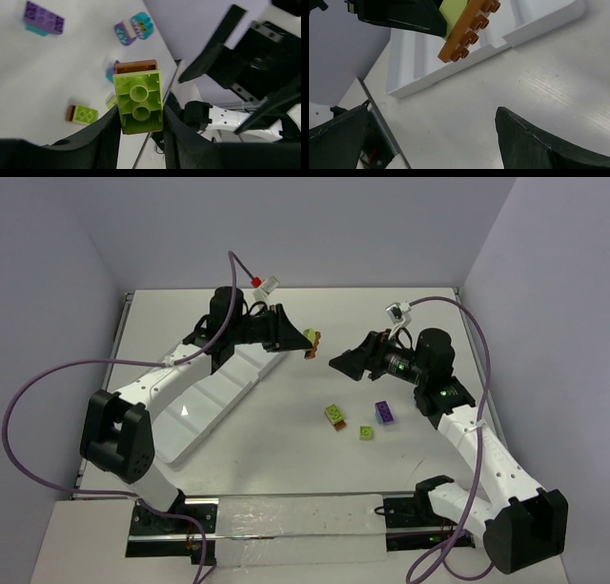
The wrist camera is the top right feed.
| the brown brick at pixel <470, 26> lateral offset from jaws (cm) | right 2.8 |
